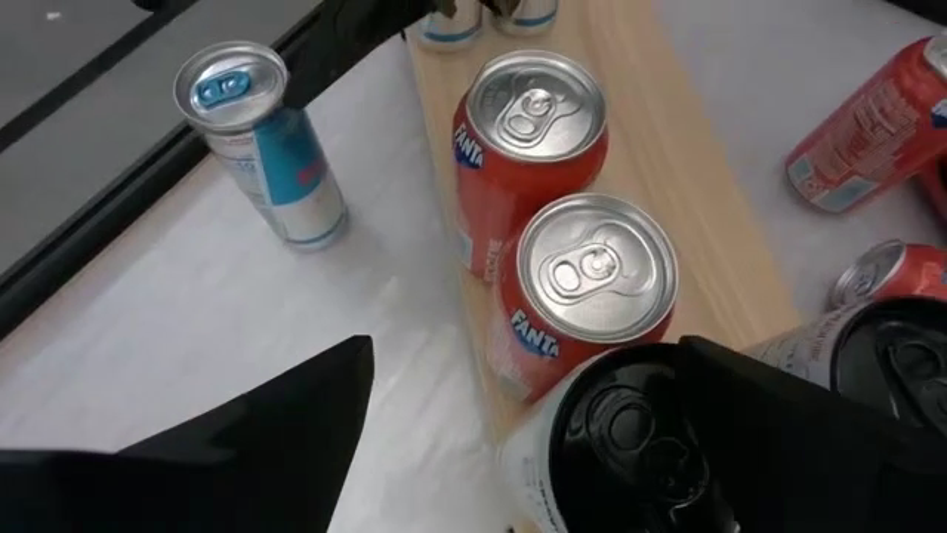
(1) Which object has the greater depth, the red can at (530, 135) or the slim blue-and-silver can at (231, 80)?
Solution: The slim blue-and-silver can is farther.
(2) I'm about to grab the slim blue-and-silver can at (231, 80). How wide is it?
Solution: Looks like 5.0 centimeters.
(3) How far does the slim blue-and-silver can at (231, 80) extend at its longest?
Solution: I'd put the slim blue-and-silver can at (231, 80) at 13.0 centimeters.
(4) What distance separates the black-topped can at (602, 465) from the camera?
Solution: Depth: 10.4 centimeters.
